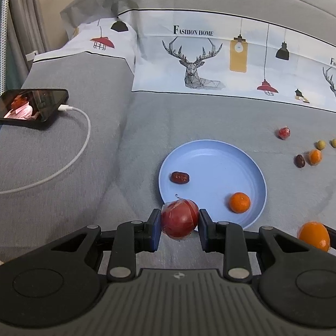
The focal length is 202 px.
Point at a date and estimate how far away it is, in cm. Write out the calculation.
Location: (179, 177)
Edges: (169, 177), (189, 177)
Size in pixels = 189 - 169 = 20 px
True size ≈ 3.5 cm
Depth = focal length · true size / size in pixels = 202 · 3.5 / 20 = 35.4 cm
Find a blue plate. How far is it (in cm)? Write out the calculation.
Location: (210, 157)
Edges: (163, 161), (266, 199)
Size in pixels = √((266 - 163)² + (199 - 161)²) = 110 px
True size ≈ 19.7 cm
Depth = focal length · true size / size in pixels = 202 · 19.7 / 110 = 36.2 cm
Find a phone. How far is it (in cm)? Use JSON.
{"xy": [27, 107], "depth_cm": 22.2}
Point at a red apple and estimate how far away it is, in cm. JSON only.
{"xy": [179, 219], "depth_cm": 13.4}
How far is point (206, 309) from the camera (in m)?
0.044
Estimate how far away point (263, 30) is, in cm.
51.2
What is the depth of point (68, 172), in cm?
21.6
